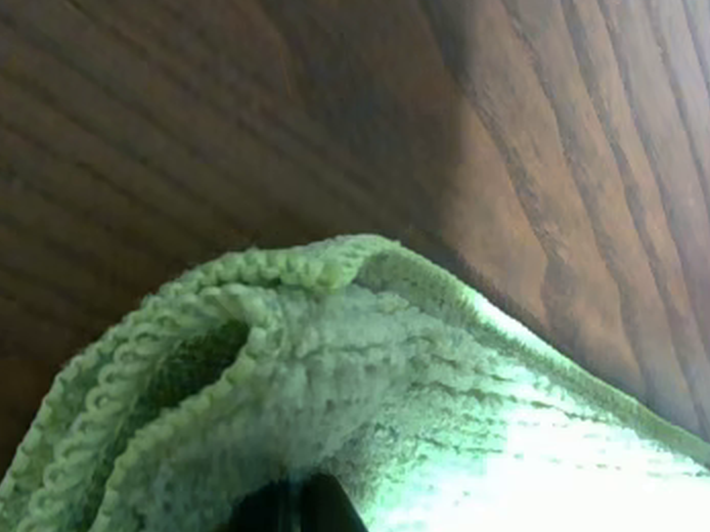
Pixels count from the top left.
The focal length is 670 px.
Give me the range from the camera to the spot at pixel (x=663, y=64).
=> The spot at pixel (x=663, y=64) appears at a camera distance of 0.155m.
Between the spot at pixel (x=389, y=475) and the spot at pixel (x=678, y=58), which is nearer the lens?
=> Between the spot at pixel (x=389, y=475) and the spot at pixel (x=678, y=58), the nearer to the camera turns out to be the spot at pixel (x=389, y=475).
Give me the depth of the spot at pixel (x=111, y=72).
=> The estimated depth of the spot at pixel (x=111, y=72) from the camera is 0.065m.
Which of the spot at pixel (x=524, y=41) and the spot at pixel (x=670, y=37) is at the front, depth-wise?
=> In the comparison between the spot at pixel (x=524, y=41) and the spot at pixel (x=670, y=37), the closer to the camera is the spot at pixel (x=524, y=41).
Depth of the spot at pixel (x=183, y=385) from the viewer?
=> The spot at pixel (x=183, y=385) is at a depth of 0.078m.
